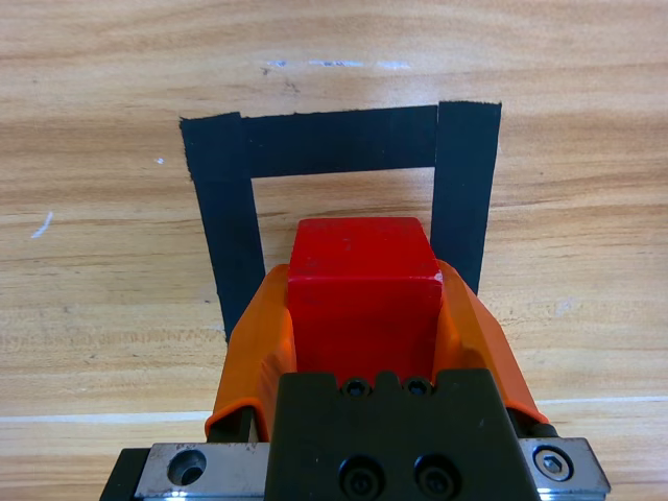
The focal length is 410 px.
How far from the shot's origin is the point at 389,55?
123 mm

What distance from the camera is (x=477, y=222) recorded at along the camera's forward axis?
147 mm

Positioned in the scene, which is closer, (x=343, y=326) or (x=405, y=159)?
(x=343, y=326)

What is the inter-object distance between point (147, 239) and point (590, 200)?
6.26 inches

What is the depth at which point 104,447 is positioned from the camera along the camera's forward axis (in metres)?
0.202

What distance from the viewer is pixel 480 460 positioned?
64mm

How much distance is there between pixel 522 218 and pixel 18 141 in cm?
17.4

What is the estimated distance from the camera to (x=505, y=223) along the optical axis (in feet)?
0.482

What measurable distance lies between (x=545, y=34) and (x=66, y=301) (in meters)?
0.194

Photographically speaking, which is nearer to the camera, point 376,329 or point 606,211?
point 376,329

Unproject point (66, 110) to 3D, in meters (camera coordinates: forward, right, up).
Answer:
(0.130, -0.085, 0.046)

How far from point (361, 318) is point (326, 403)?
0.038m

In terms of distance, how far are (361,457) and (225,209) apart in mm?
102

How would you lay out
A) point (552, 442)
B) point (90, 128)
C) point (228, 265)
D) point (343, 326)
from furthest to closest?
point (228, 265) → point (90, 128) → point (343, 326) → point (552, 442)

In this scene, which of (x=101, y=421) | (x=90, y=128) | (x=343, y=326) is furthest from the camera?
(x=101, y=421)

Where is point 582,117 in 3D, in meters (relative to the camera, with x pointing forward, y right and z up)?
(0.130, 0.080, 0.044)

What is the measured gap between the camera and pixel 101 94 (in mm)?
128

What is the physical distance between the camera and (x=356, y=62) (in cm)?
12.3

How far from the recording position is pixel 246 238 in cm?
15.0

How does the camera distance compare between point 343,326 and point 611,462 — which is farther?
point 611,462

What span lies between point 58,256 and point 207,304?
58 millimetres

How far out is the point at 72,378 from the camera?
18.2 centimetres

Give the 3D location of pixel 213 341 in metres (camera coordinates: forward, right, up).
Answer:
(0.172, -0.050, -0.037)
